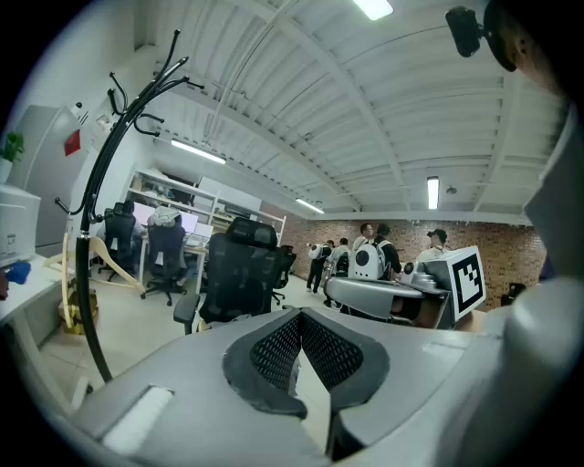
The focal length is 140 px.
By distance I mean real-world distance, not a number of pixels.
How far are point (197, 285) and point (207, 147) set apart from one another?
292.3 cm

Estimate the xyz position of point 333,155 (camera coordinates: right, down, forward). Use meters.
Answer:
(0.689, -1.441, 2.193)

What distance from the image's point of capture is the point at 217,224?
282.3 cm

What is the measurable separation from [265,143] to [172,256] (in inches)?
92.67

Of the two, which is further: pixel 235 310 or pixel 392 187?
pixel 392 187

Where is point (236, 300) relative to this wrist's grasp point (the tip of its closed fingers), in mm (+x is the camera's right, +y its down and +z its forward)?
(-378, 358, 685)

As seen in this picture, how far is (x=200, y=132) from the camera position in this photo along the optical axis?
2.006m

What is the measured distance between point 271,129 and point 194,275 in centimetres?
264.3

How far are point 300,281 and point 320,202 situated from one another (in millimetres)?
2576

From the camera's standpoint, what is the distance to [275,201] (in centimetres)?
420.7

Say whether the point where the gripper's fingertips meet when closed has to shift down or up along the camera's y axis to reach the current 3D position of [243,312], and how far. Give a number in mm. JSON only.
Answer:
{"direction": "down", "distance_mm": 445}

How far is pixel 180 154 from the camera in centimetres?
244.9

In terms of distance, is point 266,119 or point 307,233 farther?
point 307,233

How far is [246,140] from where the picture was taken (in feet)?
7.182

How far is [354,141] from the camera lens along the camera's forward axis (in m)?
1.753

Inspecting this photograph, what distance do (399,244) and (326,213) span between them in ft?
8.562

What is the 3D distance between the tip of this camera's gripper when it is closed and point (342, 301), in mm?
51

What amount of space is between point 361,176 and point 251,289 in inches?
112.25

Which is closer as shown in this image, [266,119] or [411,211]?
[266,119]

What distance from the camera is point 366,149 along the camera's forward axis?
5.950ft

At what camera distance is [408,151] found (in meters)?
1.517

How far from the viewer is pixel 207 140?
1839mm

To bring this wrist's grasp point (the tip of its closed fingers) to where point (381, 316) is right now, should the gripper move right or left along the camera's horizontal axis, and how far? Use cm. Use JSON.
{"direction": "right", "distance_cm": 7.9}

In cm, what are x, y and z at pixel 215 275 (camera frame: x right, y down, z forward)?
(-48.4, 23.8, 76.0)

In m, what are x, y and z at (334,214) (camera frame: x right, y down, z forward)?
(1.349, -0.733, 4.545)

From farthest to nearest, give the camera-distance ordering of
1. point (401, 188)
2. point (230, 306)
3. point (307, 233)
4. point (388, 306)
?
1. point (307, 233)
2. point (401, 188)
3. point (230, 306)
4. point (388, 306)

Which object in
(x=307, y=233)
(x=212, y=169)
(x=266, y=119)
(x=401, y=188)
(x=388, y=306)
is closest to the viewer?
(x=388, y=306)
